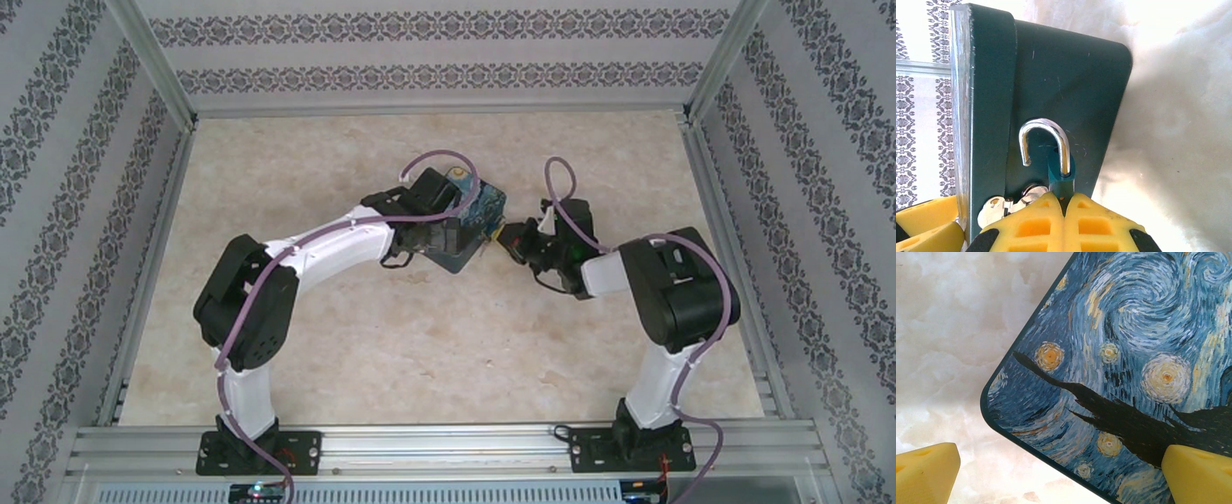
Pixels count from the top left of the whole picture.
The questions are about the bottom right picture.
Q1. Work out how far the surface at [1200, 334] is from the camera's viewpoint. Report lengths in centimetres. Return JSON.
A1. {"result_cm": 9.5}

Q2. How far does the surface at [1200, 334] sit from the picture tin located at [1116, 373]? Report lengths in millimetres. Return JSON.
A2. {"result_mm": 44}

